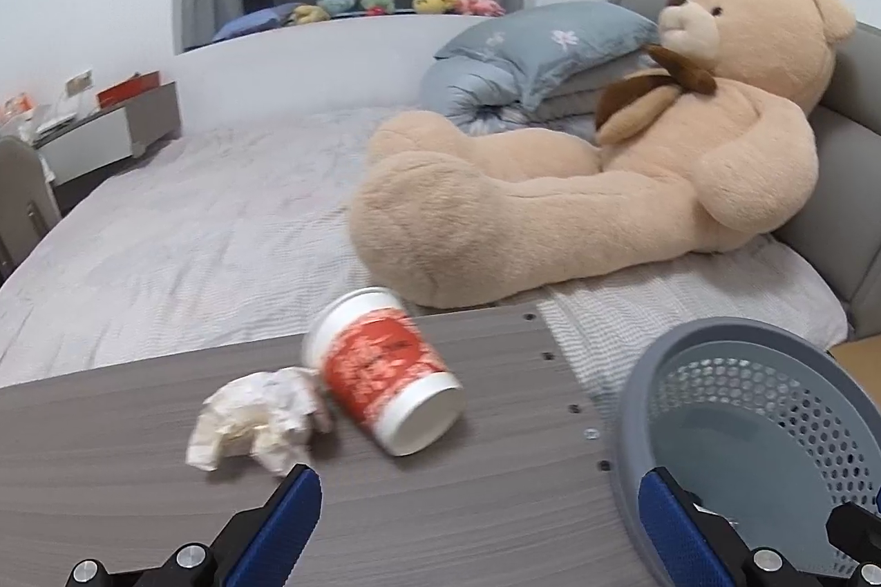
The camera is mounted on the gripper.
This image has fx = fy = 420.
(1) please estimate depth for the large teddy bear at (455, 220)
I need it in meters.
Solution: 0.388m
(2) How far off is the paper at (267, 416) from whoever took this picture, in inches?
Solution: 8.5in
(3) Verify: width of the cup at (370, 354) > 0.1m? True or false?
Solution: False
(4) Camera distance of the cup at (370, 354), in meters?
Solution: 0.219m
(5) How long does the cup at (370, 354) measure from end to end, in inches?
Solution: 3.9in
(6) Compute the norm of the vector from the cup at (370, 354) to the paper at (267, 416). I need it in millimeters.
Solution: 71mm
